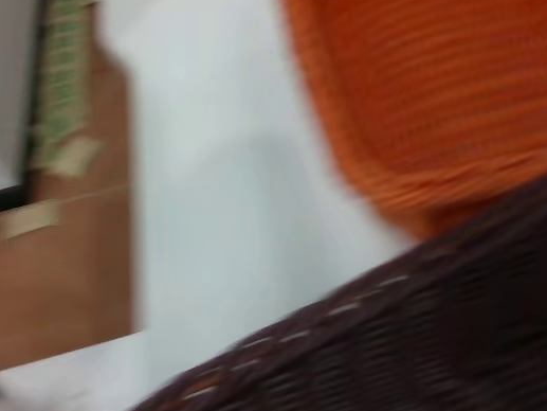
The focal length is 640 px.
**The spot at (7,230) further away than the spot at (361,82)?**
yes

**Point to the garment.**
not found

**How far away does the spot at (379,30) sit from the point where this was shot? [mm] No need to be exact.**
~448 millimetres

